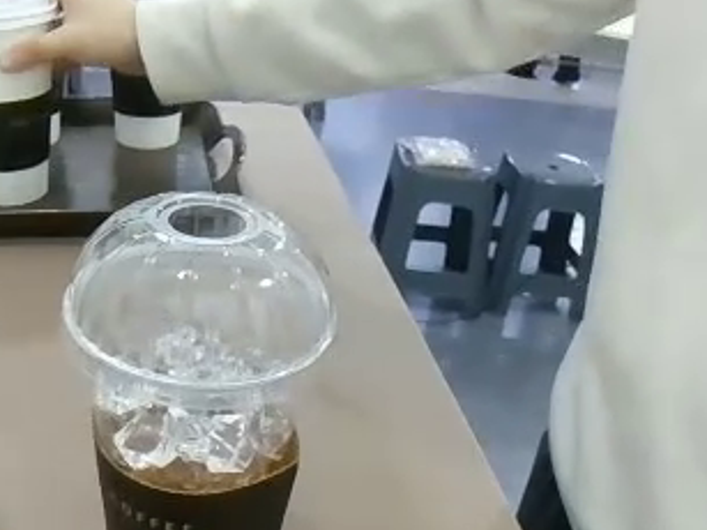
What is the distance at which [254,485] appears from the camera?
0.892ft

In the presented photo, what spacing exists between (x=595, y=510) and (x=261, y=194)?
406mm

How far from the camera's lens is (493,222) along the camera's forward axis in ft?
7.53

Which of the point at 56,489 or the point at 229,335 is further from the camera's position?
the point at 56,489

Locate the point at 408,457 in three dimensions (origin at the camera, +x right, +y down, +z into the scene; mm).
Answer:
(30, 102, 437)

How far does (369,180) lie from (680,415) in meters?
2.69

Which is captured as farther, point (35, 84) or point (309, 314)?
point (35, 84)

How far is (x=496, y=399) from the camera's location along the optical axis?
1967mm

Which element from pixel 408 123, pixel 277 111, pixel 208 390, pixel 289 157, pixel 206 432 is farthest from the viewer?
pixel 408 123

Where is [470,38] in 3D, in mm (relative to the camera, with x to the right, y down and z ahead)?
(77, -146, 523)

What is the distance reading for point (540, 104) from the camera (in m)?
4.36

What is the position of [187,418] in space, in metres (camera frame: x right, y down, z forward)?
(-0.052, 0.048, 0.256)

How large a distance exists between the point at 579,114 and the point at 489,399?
106.75 inches

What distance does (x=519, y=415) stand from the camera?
191.6 cm

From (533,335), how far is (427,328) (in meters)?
0.30

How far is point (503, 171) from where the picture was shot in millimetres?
2304

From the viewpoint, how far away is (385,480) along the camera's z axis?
418 mm

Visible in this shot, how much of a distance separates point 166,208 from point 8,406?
0.755 feet

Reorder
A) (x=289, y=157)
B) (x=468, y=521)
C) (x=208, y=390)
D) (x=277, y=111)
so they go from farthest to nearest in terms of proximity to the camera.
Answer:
(x=277, y=111)
(x=289, y=157)
(x=468, y=521)
(x=208, y=390)

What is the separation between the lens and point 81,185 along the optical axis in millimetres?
689

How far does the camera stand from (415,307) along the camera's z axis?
7.628 feet

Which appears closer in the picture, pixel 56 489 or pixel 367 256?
pixel 56 489

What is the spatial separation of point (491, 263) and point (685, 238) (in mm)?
1957
